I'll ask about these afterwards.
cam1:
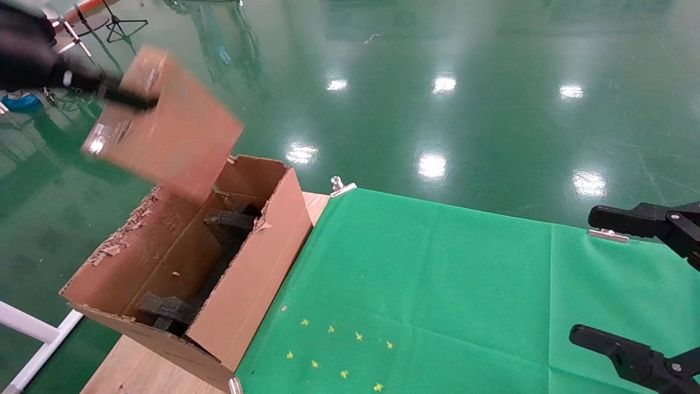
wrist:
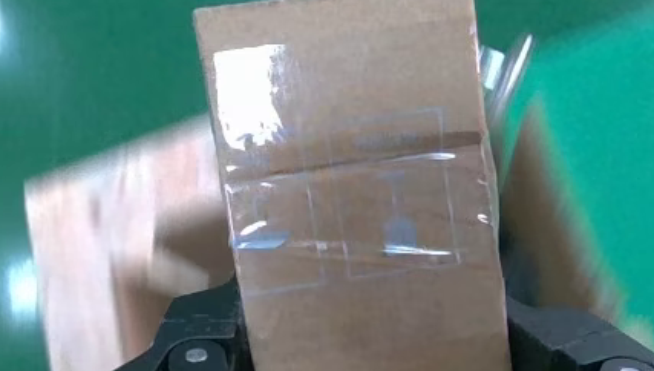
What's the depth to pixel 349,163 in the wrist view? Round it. ~5 inches
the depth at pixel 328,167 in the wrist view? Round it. ~5 inches
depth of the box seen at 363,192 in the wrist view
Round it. ~5 inches
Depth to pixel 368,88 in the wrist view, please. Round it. ~5 inches
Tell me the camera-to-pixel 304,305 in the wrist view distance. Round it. ~5 inches
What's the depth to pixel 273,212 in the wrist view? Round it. ~5 inches
